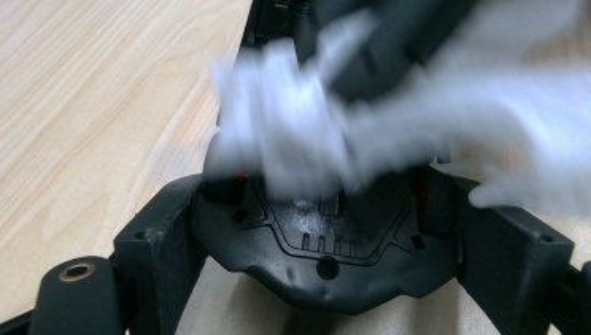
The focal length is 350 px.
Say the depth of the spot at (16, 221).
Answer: Its depth is about 137 millimeters.
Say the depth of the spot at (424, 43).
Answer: Its depth is about 86 millimeters.
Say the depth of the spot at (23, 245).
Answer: Its depth is about 131 millimeters.
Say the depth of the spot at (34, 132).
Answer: Its depth is about 163 millimeters.
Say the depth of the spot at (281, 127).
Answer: Its depth is about 73 millimeters.
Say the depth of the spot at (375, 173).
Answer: Its depth is about 82 millimeters.
